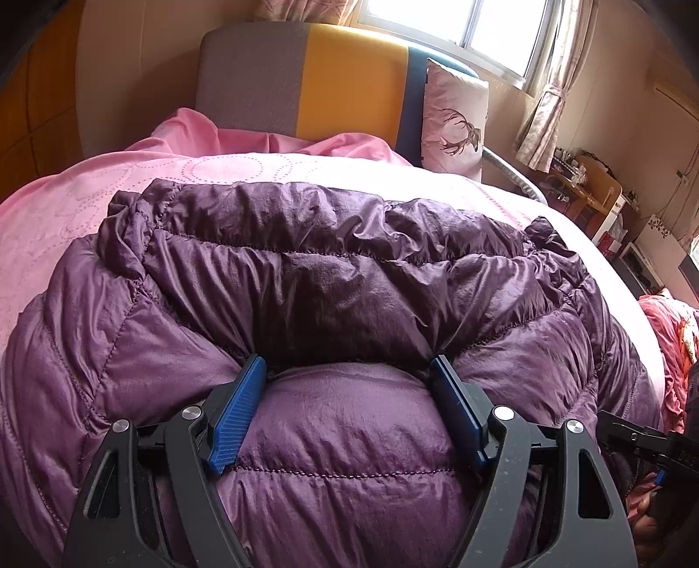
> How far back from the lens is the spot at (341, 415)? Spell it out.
Four inches
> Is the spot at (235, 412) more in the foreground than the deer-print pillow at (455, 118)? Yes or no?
Yes
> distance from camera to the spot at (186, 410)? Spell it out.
Three inches
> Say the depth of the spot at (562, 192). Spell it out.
Fifty-two inches
